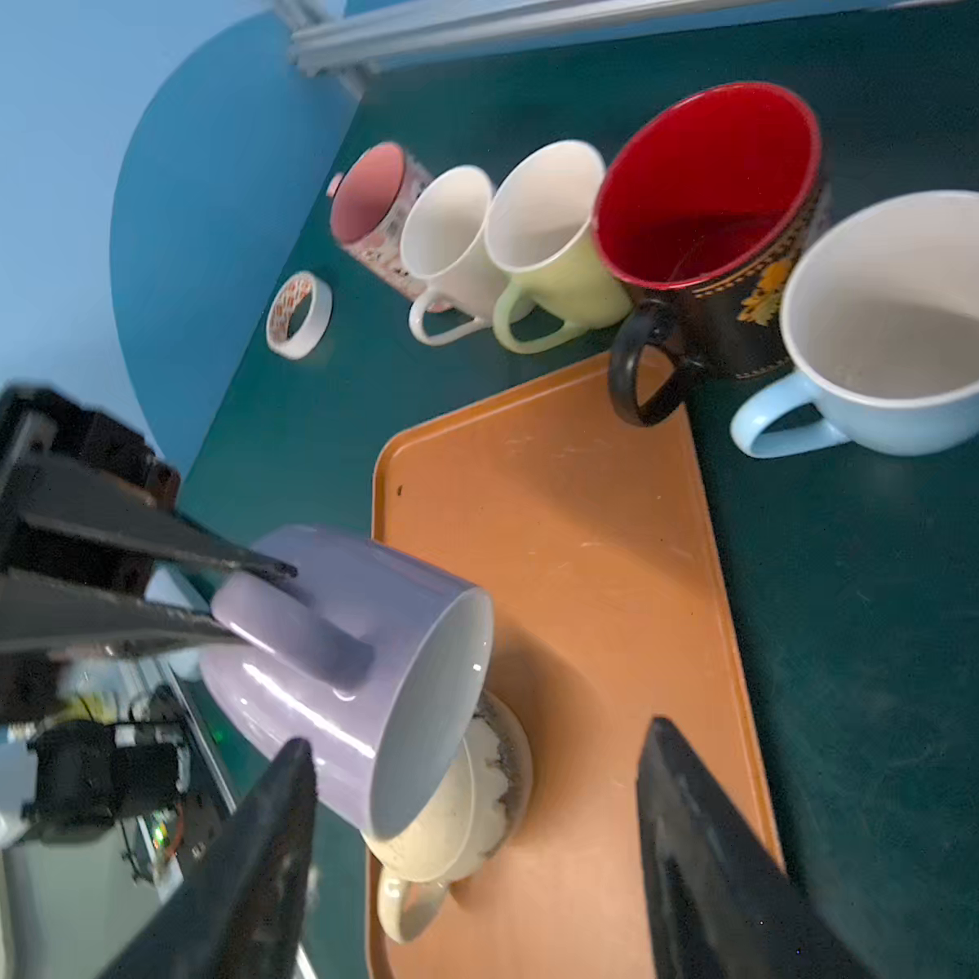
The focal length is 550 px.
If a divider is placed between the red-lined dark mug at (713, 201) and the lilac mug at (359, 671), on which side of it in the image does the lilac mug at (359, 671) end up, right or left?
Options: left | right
left
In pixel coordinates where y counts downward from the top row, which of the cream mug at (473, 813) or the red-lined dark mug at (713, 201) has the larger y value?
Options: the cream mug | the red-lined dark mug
the cream mug
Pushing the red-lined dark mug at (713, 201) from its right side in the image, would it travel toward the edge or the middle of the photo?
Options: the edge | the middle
the middle
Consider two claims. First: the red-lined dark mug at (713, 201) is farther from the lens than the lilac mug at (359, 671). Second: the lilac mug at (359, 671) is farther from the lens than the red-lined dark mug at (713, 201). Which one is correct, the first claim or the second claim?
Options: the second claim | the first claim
the first claim
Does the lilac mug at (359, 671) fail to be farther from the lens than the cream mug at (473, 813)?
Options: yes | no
yes
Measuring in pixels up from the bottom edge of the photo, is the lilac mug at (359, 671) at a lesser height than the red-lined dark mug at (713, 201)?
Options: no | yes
yes
